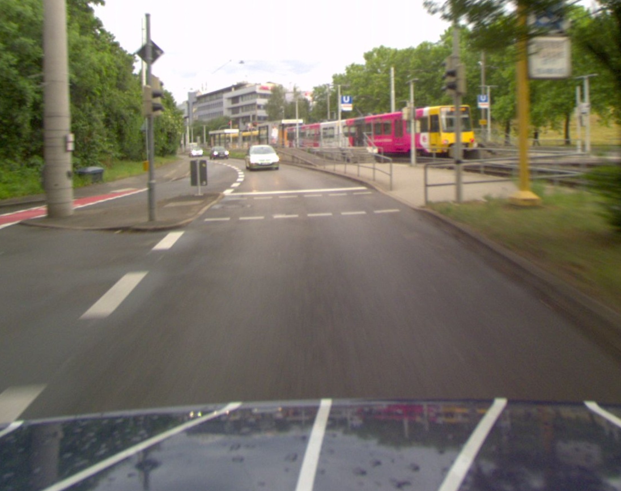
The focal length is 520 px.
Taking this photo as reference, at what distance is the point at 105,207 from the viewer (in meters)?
15.9

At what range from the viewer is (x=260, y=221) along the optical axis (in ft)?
36.3

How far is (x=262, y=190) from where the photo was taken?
17599 mm

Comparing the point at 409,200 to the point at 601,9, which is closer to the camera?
the point at 601,9

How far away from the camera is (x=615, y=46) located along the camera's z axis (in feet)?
19.8

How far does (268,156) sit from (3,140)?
13.1 meters

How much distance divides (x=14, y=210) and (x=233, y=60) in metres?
35.1

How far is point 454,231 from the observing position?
814cm

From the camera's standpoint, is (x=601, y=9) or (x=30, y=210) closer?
(x=601, y=9)

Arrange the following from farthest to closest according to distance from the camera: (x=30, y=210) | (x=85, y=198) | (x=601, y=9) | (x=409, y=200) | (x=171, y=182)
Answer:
(x=171, y=182)
(x=85, y=198)
(x=30, y=210)
(x=409, y=200)
(x=601, y=9)

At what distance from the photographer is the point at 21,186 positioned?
20.0 meters

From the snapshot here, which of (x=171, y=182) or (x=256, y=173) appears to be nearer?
(x=171, y=182)

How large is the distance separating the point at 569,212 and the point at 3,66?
19.7m

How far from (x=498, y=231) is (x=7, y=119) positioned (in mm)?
20424

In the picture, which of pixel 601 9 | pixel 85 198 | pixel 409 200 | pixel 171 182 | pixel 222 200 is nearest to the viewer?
pixel 601 9

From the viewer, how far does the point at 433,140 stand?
33062mm

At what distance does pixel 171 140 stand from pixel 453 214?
4477cm

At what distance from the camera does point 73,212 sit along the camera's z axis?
49.5 feet

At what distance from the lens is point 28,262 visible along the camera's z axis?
835 centimetres

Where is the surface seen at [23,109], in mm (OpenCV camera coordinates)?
(-11423, -5433, 20281)

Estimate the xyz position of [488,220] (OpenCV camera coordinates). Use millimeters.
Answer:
(3008, -446, 8717)

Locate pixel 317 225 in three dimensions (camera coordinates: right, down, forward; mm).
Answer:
(146, -442, 10238)

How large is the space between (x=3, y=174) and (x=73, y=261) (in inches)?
588
